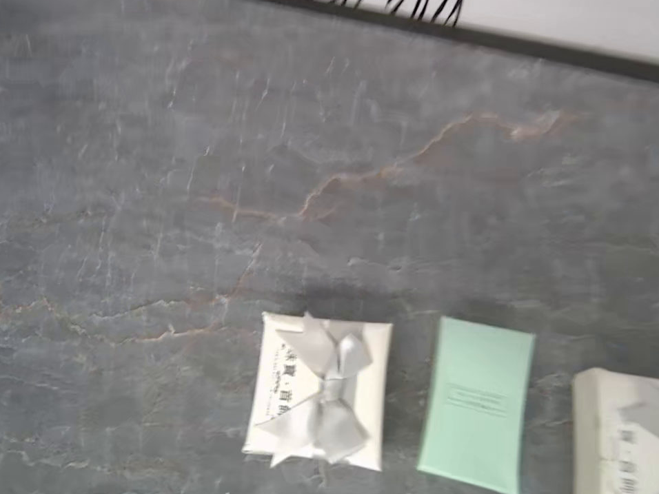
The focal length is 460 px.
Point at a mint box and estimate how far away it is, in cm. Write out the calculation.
Pixel: (474, 406)
Endpoints: (429, 398), (524, 413)
Size in the image = √((524 − 429)² + (413 − 398)²) = 96 px
True size ≈ 4.9 cm
Distance = focal length × true size ÷ size in the image = 460 × 4.9 ÷ 96 = 23.5 cm
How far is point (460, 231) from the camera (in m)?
0.308
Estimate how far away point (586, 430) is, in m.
0.240
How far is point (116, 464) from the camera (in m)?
0.291
